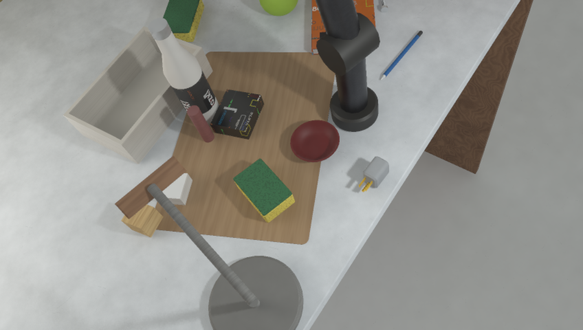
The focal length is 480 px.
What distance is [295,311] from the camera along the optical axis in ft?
2.281

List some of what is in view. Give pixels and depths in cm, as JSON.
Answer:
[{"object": "block", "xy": [179, 190], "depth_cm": 82.1}, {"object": "bin", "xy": [130, 99], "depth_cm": 97.6}, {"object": "cube", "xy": [144, 221], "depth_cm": 78.5}, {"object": "box", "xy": [237, 113], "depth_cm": 87.6}]

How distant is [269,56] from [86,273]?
52.5 centimetres

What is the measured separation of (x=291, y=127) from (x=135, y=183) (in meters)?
0.300

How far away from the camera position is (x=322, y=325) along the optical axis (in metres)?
1.511

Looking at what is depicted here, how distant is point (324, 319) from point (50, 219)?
928 mm

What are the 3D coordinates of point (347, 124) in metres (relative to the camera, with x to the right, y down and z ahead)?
(0.096, -0.070, 0.829)

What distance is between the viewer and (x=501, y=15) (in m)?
0.926

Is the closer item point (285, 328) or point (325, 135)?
point (285, 328)

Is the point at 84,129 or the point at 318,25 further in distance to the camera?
the point at 318,25

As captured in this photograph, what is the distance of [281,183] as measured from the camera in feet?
2.569

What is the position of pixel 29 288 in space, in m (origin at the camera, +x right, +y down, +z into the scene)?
(-0.437, 0.206, 0.807)

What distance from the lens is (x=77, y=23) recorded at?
113.2 centimetres

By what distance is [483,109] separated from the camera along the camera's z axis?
138.6 centimetres

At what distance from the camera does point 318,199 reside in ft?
2.618

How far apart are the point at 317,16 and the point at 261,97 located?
22.6 centimetres

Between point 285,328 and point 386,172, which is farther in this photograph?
point 386,172

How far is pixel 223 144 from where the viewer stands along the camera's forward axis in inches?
34.83
